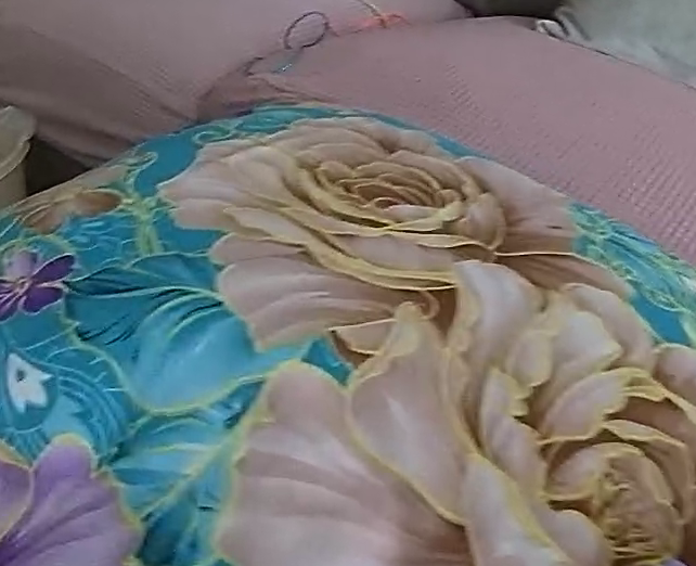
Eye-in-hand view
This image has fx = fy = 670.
What's the z-distance of the surface at (551, 84) from the camera? -> about 23.2 inches
How far into the scene is the surface at (269, 442), counting from the camera? -> about 8.9 inches
Of the surface at (87, 285) and the surface at (643, 454), which one is farther from the camera? -> the surface at (87, 285)
Find the distance between the surface at (334, 351) and the camera. -> about 10.2 inches
